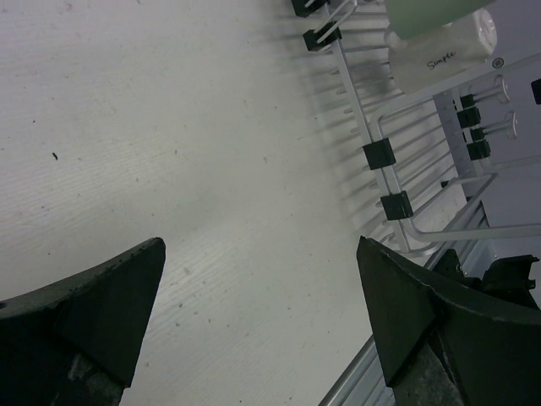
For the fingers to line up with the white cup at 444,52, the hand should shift 22 centimetres right.
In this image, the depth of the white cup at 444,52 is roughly 41 centimetres.
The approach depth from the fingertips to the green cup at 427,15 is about 28 centimetres.
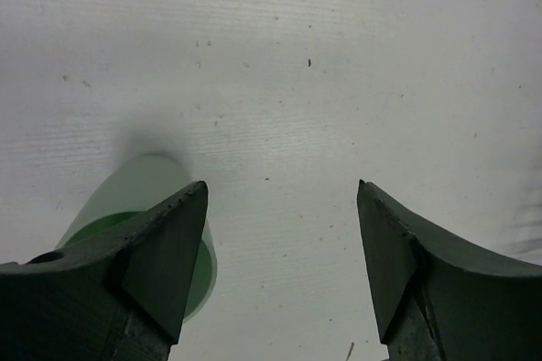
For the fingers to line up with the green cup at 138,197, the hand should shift 7 centimetres left.
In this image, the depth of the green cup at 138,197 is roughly 18 centimetres.
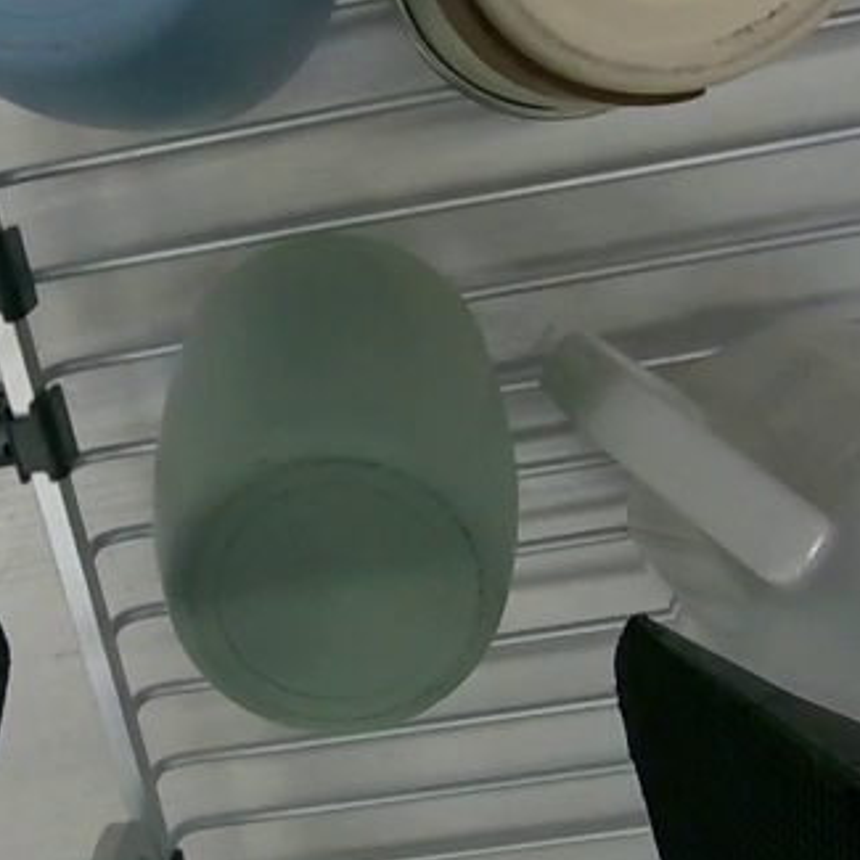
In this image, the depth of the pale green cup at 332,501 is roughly 15 centimetres.
